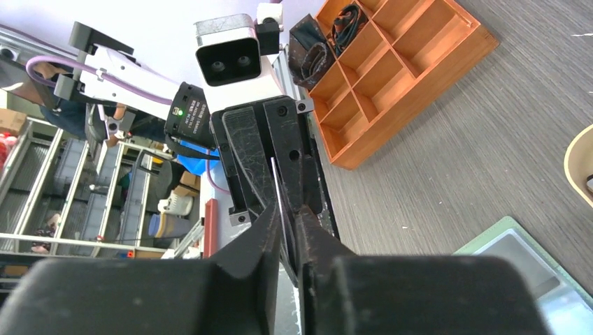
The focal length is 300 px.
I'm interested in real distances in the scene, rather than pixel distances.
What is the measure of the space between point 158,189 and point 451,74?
2.593 metres

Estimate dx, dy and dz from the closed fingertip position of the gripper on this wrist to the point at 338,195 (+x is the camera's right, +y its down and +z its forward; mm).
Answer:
(80, 23, 370)

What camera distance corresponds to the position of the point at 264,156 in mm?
207

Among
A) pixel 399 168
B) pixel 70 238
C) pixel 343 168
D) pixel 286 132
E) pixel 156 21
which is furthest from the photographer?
pixel 70 238

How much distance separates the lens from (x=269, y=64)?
0.761 feet

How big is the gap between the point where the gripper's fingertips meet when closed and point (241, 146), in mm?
75

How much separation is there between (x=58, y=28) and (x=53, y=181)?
3.940 m

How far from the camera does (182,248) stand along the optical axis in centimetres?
104.8

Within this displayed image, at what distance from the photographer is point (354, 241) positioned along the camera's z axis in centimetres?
46.4

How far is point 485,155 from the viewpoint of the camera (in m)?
0.337

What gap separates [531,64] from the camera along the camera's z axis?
32.2 centimetres

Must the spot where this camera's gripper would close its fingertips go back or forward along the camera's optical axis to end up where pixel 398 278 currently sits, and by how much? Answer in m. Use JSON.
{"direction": "back", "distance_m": 0.117}

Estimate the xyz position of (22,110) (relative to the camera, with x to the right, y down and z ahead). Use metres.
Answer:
(-3.456, -0.778, 3.826)

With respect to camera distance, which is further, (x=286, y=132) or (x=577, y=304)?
(x=577, y=304)

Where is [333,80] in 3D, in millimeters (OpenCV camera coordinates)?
(73, -164, 544)

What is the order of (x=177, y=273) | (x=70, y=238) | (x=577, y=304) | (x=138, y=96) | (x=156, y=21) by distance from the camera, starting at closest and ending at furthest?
(x=177, y=273)
(x=577, y=304)
(x=138, y=96)
(x=156, y=21)
(x=70, y=238)

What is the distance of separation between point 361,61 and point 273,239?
1.632 feet

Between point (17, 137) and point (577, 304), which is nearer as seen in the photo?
point (577, 304)

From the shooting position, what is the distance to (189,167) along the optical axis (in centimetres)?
102.6

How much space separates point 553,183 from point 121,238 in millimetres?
4250

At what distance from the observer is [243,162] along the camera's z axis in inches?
8.10

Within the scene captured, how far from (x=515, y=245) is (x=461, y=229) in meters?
0.059

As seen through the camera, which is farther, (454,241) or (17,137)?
(17,137)

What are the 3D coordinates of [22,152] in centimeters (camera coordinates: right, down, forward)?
(-336.8, -23.5, 372.8)

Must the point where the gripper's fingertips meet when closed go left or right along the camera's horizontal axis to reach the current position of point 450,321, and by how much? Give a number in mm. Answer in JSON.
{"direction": "right", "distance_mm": 19}

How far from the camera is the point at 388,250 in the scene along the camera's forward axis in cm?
41.0

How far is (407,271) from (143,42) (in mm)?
861
